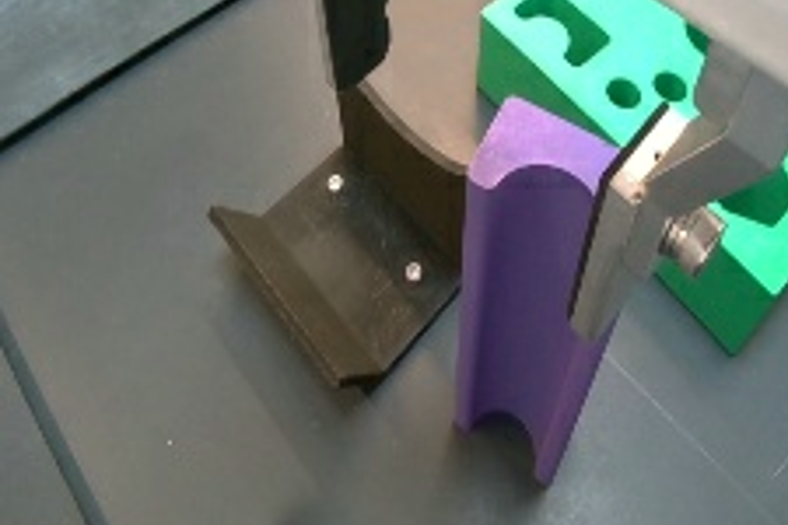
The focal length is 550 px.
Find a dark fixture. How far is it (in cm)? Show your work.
Pixel: (334, 264)
Endpoints: (309, 176), (435, 317)
Size in pixels = √((435 - 309)² + (317 - 176)²) = 189 px
Actual size ≈ 11.7 cm
Distance from the camera = focal length × actual size / size in pixels = 550 × 11.7 / 189 = 34.0 cm
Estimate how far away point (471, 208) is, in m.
0.188
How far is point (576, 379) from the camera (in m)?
0.214
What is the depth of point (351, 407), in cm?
30.6
